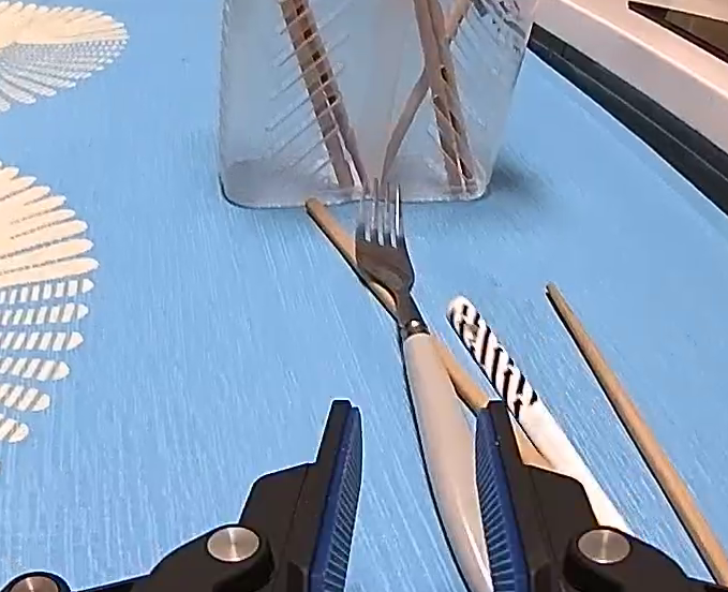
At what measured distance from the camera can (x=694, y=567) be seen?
0.583ft

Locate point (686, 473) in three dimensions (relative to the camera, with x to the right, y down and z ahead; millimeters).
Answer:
(113, 65, 208)

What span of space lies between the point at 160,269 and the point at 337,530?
199 millimetres

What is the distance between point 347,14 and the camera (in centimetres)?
26.2

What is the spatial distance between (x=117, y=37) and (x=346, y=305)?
0.35 meters

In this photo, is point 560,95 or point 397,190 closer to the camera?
point 397,190

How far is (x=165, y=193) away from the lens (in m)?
0.31

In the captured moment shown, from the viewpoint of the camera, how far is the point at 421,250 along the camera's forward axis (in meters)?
0.30

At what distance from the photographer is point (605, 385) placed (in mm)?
239

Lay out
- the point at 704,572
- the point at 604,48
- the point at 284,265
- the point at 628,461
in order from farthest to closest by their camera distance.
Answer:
the point at 604,48 → the point at 284,265 → the point at 628,461 → the point at 704,572

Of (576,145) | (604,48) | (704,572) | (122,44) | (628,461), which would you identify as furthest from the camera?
(604,48)

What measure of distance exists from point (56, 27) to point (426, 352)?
0.43 m

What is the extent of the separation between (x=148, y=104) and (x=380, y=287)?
0.21 metres

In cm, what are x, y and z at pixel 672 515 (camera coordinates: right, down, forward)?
(10.1, 7.5, 19.4)

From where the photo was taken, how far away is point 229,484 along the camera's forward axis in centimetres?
19.0

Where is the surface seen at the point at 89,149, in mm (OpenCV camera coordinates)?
(-151, -77, 332)

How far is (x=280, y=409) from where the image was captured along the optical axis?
8.50 inches

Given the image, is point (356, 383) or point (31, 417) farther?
point (356, 383)

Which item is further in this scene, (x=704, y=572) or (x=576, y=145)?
(x=576, y=145)

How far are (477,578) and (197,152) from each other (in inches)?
10.32

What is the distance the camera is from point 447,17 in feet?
0.89

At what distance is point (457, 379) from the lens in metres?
0.23

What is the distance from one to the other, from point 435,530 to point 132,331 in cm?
12.9
